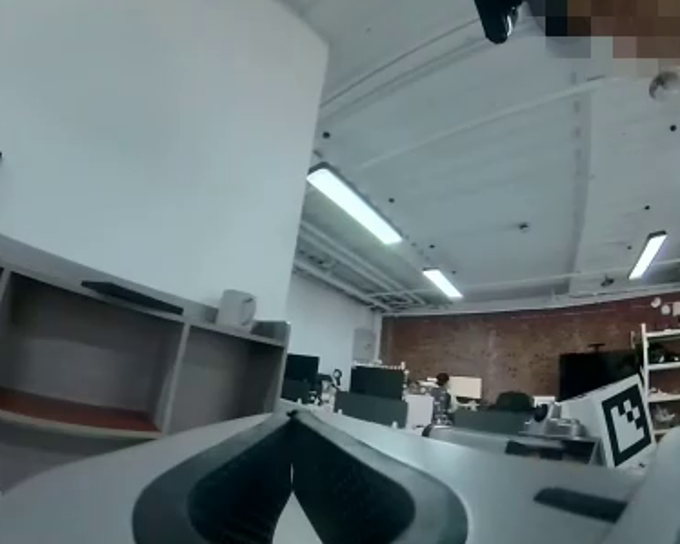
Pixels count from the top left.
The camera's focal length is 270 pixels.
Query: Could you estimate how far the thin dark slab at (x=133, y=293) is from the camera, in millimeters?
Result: 366mm
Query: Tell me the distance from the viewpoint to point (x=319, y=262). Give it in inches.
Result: 155.7in
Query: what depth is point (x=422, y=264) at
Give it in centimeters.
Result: 407.5cm
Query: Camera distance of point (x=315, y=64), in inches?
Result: 47.7in
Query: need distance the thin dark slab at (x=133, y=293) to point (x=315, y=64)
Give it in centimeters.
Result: 140.8cm
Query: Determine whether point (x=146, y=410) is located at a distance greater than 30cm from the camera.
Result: Yes
